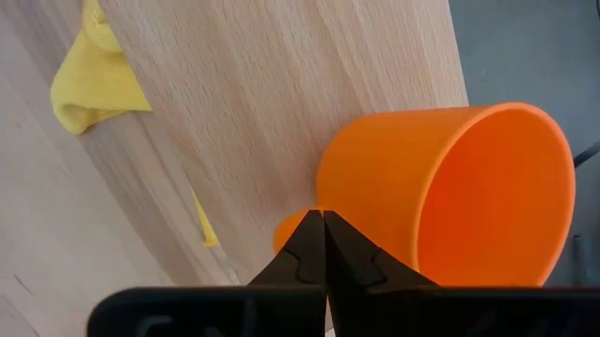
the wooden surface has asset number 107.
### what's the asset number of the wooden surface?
asset number 107

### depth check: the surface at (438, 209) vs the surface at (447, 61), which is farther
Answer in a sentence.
The surface at (447, 61), it's more distant.

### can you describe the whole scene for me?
an orange cup is tipped so its open mouth faces right, on a light wood-grain surface. there's some yellow cloth-like material on the left and a grey area at the top right. a dark gripper pokes in from the bottom edge.

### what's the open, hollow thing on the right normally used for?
it's normally used for holding drinks.

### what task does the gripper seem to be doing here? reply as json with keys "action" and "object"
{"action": "reaching for or handling", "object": "orange cup"}

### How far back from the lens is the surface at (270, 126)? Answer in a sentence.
The camera is 6.7 inches from the surface at (270, 126).

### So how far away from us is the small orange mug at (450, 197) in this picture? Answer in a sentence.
Its depth is about 6.8 inches.

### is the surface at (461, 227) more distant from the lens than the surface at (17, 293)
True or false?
false

